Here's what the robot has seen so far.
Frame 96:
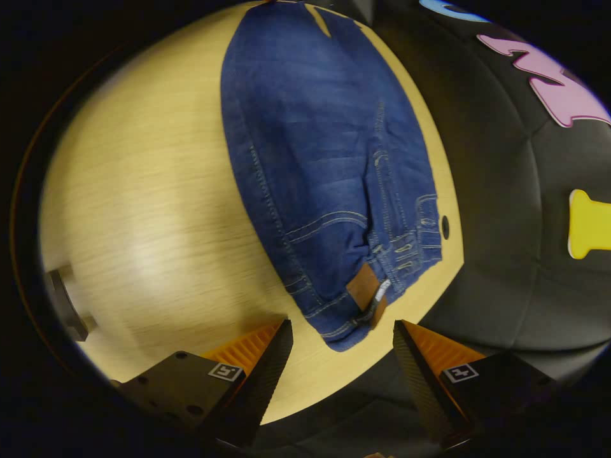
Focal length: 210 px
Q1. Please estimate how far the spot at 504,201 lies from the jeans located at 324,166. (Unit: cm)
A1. Approximately 44.9 cm

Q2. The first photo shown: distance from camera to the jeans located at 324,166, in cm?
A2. Approximately 17.3 cm

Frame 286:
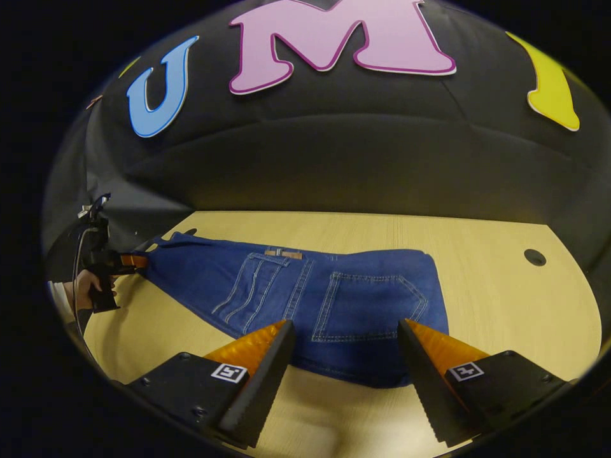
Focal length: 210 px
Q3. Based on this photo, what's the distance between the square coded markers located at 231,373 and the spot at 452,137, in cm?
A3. Approximately 40.3 cm

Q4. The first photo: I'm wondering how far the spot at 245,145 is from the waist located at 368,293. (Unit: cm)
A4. Approximately 18.4 cm

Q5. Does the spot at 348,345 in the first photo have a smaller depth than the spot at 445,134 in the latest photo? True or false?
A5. True

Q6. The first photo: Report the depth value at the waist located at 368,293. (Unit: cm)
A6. Approximately 18.3 cm

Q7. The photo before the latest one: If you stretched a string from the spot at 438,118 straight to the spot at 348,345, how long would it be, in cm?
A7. Approximately 61.5 cm

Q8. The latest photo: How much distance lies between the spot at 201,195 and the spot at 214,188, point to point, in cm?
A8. Approximately 7.6 cm

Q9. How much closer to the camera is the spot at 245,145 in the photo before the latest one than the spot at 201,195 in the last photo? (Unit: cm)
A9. 42.0 cm

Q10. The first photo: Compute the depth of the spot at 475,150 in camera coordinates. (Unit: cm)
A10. Approximately 33.0 cm

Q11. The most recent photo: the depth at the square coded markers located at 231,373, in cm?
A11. Approximately 6.6 cm

